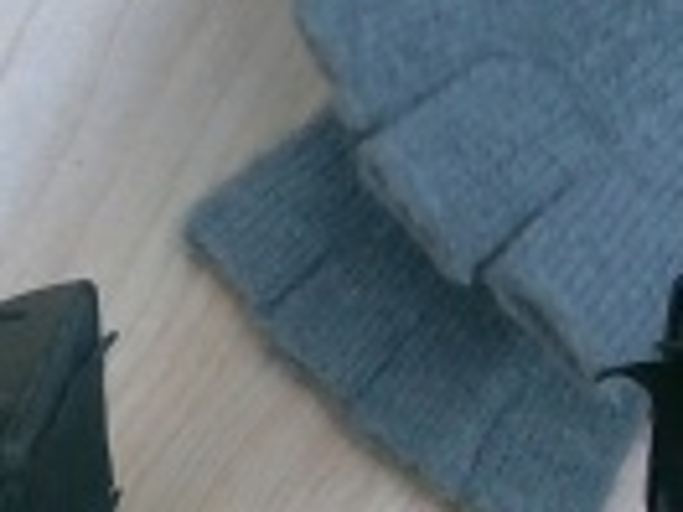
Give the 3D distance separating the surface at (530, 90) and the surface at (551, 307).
Looks like 34 millimetres.

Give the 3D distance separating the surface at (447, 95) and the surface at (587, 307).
Looks like 37 millimetres.

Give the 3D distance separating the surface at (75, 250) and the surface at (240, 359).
Looks like 36 millimetres.

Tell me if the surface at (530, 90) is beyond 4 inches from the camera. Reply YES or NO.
YES.

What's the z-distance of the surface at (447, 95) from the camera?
Depth: 169 millimetres.

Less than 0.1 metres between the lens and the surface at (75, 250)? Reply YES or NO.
NO.

